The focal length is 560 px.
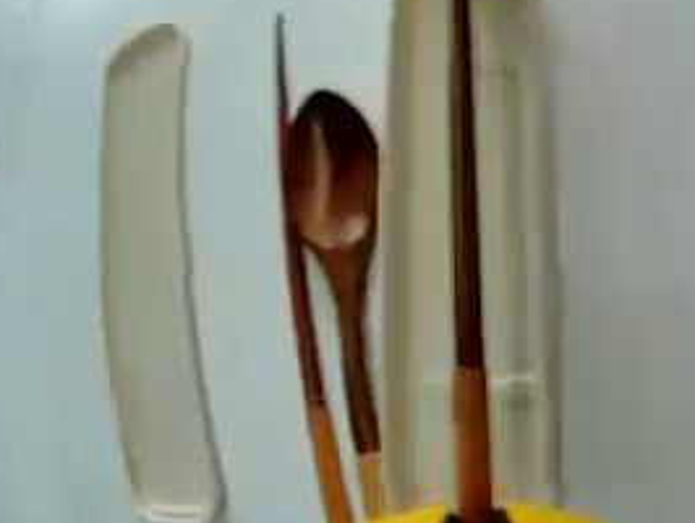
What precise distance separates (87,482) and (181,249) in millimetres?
138

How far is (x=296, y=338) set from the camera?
0.667 feet

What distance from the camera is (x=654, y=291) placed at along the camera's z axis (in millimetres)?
154

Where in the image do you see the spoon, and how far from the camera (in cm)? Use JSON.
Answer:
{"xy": [330, 176], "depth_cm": 19.4}

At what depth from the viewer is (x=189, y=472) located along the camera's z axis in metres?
0.220

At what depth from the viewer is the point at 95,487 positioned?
9.78 inches

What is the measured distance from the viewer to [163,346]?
0.234 meters

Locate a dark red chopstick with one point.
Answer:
(463, 249)

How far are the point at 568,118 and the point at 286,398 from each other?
0.478ft

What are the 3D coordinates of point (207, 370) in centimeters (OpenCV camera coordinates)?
(-6.0, 4.4, 22.3)

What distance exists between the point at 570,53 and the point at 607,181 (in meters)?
0.051

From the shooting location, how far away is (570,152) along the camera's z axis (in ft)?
0.561

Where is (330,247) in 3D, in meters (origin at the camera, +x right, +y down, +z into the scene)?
(-0.006, -0.005, 0.195)

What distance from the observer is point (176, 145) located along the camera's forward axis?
0.247 metres

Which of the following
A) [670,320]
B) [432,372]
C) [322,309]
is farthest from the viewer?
[322,309]

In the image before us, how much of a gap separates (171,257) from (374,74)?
0.118 metres

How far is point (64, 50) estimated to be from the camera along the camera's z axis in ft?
1.027

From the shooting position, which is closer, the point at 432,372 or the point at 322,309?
the point at 432,372
